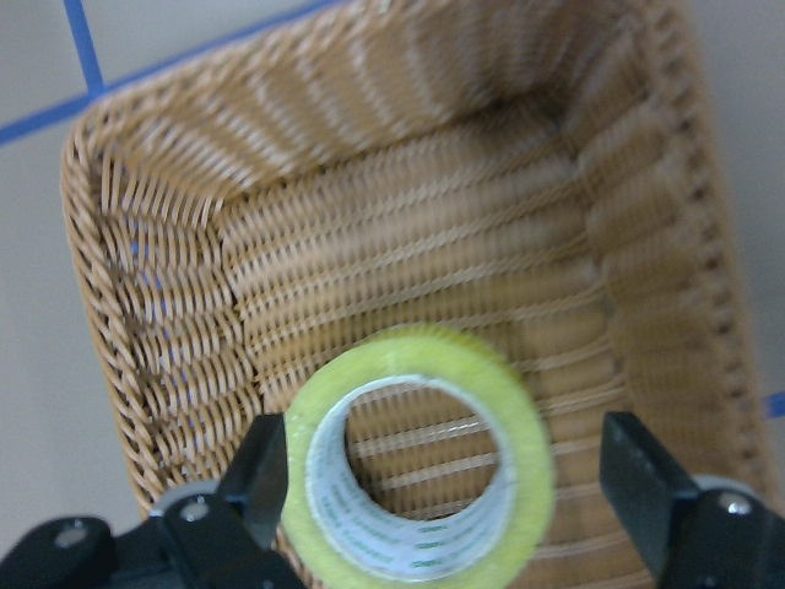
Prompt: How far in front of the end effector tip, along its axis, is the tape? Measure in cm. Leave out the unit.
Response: 6.6

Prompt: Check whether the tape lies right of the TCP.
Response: no

